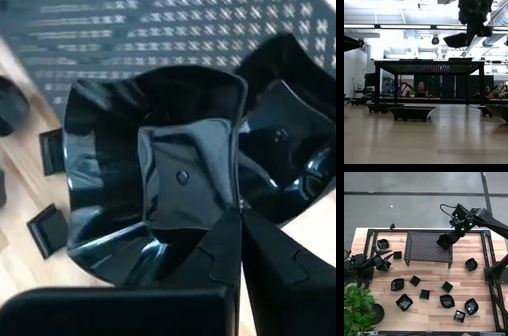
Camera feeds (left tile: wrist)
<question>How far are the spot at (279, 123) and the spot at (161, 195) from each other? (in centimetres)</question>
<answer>10.9 centimetres.</answer>
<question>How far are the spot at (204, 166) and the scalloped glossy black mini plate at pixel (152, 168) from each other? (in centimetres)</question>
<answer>2.4 centimetres.</answer>
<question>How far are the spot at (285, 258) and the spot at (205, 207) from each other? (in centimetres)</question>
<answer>6.1 centimetres.</answer>
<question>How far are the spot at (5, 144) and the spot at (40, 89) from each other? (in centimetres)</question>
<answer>26.5 centimetres.</answer>
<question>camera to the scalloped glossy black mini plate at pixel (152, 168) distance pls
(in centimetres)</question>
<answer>13.6 centimetres.</answer>
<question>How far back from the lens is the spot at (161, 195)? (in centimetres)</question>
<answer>13.4 centimetres.</answer>
